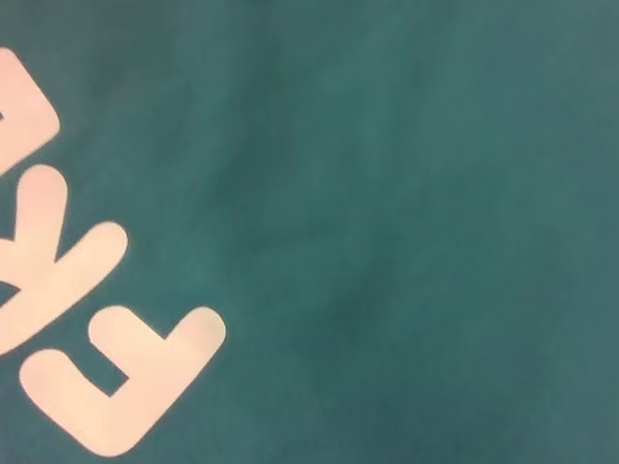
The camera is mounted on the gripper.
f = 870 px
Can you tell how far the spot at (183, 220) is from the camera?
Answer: Roughly 252 mm.
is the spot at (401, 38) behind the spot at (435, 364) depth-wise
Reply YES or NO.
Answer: YES
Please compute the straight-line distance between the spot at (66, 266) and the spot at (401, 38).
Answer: Around 140 mm, point to point.
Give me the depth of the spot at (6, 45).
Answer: It's 259 mm away.
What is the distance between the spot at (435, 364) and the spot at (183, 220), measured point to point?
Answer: It comes to 85 mm.
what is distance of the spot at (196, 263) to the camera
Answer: I'd say 248 mm.
